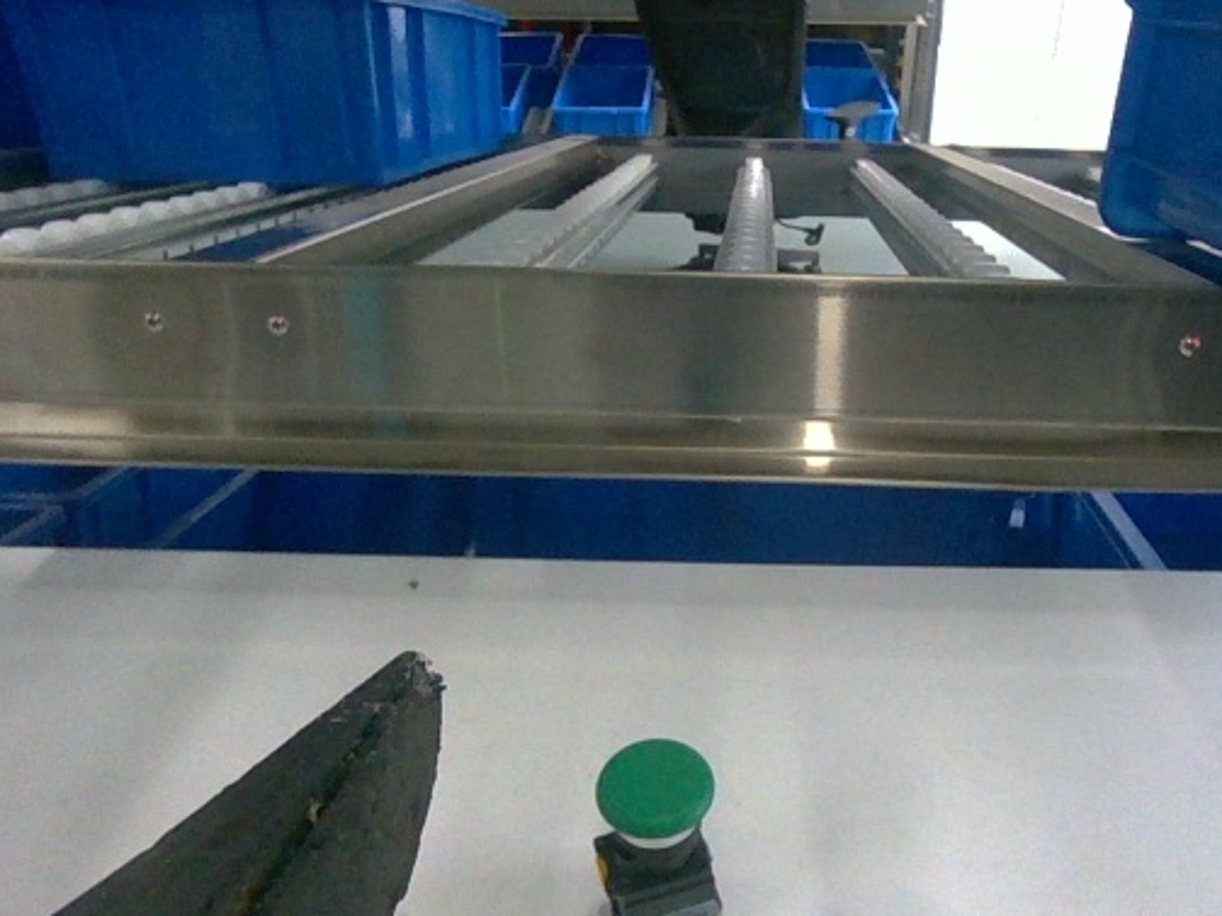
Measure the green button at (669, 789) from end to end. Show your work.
Real size: about 3.7 cm
Edge pixels: (596, 789), (713, 789)
Size in the image = 713 - 596 = 117 px
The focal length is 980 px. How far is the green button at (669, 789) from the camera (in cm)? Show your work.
Depth = focal length * real size / size in the image = 980 * 3.7 / 117 = 31.0 cm
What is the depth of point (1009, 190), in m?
0.843
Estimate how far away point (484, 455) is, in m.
0.469
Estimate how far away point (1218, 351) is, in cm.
42.5
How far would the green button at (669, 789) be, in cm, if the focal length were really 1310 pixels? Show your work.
Depth = focal length * real size / size in the image = 1310 * 3.7 / 117 = 41.4 cm
